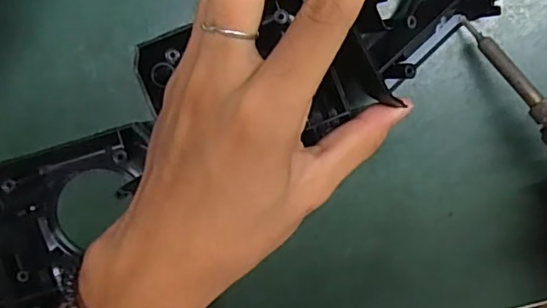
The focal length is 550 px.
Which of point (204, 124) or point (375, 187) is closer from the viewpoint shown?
point (204, 124)

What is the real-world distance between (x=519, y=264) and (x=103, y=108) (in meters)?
0.242

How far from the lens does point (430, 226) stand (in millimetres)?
300

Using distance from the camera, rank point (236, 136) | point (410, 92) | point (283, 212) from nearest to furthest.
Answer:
1. point (236, 136)
2. point (283, 212)
3. point (410, 92)

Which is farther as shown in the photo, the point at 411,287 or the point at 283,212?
the point at 411,287

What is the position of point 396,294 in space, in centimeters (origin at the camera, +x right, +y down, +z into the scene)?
(6.9, 7.8, 30.3)

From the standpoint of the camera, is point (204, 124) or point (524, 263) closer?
point (204, 124)

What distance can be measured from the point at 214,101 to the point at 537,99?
0.527ft

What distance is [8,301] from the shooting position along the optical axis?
0.288 m

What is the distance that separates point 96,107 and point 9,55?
0.166ft

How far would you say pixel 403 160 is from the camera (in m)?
0.297

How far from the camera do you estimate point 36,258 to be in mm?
302

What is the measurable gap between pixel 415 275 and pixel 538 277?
0.068m

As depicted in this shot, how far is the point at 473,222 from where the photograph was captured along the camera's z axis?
29.8 centimetres

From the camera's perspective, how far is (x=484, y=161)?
11.70 inches

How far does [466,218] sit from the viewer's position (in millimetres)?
299

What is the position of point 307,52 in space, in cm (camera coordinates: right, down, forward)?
(1.2, -3.6, 19.1)

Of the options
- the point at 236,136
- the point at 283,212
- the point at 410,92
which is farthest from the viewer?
the point at 410,92

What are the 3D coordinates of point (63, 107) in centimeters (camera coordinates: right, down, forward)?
(-10.9, -2.4, 29.7)

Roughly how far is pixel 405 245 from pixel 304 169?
0.105 metres

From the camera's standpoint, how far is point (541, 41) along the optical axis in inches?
11.16

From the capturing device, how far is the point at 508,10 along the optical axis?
28.3 centimetres
